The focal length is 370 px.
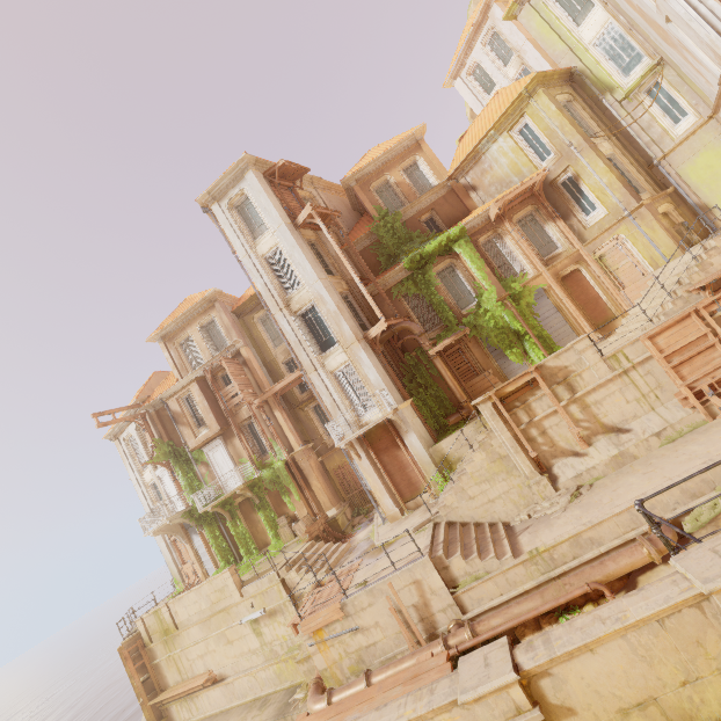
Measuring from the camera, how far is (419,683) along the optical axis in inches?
174

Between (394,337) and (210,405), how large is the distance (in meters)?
13.5

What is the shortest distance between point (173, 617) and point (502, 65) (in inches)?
1675

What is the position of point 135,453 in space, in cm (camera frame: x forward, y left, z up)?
(2865, 1731, -714)

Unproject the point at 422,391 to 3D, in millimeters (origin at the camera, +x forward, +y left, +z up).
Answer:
(19203, -3200, -1579)

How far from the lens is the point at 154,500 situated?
91.6ft

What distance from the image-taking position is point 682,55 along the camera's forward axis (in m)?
15.6

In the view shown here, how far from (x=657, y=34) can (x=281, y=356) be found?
25.6 meters

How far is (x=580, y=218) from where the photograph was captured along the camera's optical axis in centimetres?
1938

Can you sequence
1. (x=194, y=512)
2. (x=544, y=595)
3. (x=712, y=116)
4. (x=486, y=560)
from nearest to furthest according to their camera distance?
(x=544, y=595)
(x=486, y=560)
(x=712, y=116)
(x=194, y=512)

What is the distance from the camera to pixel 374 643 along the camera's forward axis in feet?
40.4

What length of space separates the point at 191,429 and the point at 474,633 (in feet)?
68.3

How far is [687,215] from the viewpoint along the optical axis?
1814 cm

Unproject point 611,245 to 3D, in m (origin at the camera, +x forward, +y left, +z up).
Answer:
(18.49, -12.60, 5.81)

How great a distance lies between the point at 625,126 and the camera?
1790 cm

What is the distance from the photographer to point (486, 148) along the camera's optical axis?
2132 centimetres

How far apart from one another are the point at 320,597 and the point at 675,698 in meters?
13.4

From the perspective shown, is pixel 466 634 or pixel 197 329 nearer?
pixel 466 634

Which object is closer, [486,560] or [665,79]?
[486,560]

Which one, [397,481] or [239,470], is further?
[239,470]

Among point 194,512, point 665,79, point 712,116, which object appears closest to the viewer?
point 712,116

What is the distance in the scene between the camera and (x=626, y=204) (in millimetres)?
17744

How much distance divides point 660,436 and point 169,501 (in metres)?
28.6
